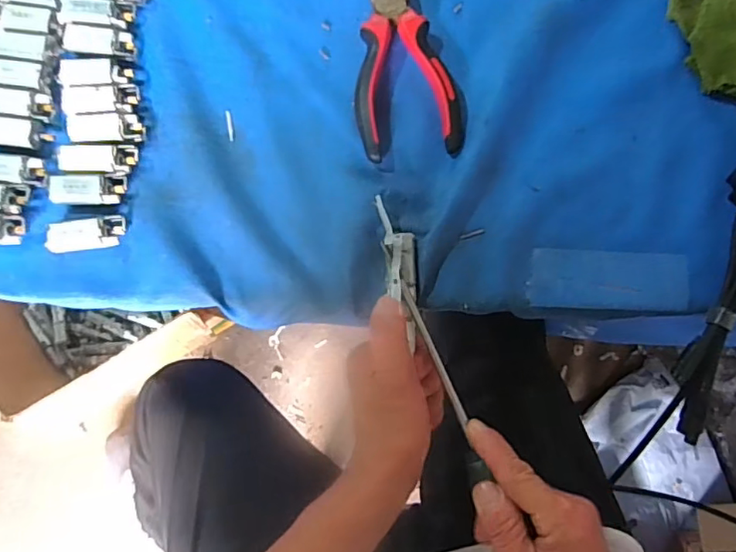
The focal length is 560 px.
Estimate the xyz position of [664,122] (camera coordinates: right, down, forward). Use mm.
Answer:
(220, -114, 385)

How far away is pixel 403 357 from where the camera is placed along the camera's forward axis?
1.118 feet

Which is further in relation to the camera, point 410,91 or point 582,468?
point 582,468

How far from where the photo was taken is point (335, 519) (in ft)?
1.077

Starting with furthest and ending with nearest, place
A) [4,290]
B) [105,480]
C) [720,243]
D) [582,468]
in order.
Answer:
1. [105,480]
2. [582,468]
3. [4,290]
4. [720,243]

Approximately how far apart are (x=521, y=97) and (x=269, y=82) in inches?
7.15

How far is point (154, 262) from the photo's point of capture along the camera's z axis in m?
0.395

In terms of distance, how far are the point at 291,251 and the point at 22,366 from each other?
721mm

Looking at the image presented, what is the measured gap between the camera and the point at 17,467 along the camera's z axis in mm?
1018

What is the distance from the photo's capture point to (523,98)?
389 millimetres

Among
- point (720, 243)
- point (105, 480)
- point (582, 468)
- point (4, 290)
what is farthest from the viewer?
point (105, 480)

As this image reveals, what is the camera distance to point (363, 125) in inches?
15.35

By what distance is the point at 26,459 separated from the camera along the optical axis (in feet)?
3.335

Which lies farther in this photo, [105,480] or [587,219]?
[105,480]

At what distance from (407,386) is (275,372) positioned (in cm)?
71.8

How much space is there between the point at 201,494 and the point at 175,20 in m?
0.386

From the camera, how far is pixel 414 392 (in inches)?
13.26

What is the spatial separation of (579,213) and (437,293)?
118 millimetres

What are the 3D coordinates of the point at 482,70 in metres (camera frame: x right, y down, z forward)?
(0.085, -0.150, 0.400)

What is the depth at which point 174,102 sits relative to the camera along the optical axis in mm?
415

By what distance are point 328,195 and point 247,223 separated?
57 millimetres

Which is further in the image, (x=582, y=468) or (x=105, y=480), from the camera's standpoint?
(x=105, y=480)

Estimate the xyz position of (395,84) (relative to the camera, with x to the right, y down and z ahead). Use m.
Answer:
(0.022, -0.140, 0.408)
